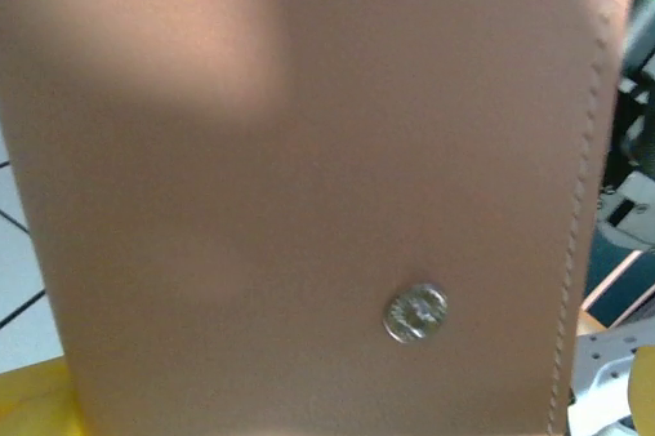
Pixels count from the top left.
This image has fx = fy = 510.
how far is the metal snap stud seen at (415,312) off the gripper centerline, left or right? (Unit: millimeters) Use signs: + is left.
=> -4
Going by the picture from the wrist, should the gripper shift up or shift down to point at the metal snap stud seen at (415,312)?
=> up
